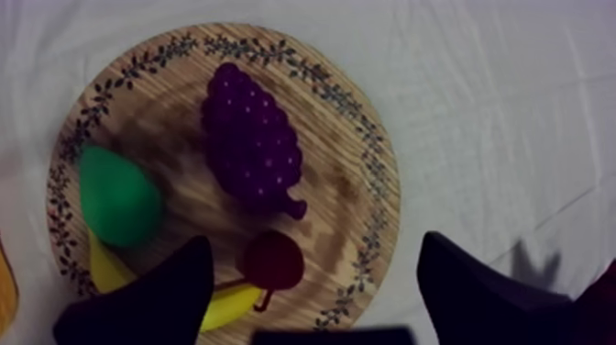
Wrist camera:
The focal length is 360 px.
Give me the depth of the point at (186, 41). Report lengths in centimetres. -> 28
Could you check if the grapes at (251, 138) is closer to the camera than 20 centimeters? -> no
Estimate how far the grapes at (251, 138) lies from the board at (359, 188) in the physical scene. Report lengths in centimetres. -> 12
What's the camera's distance to the board at (359, 188) (centimetres)? -> 32
Let me know the depth of the point at (213, 215). Report lengths in centimetres. -> 30
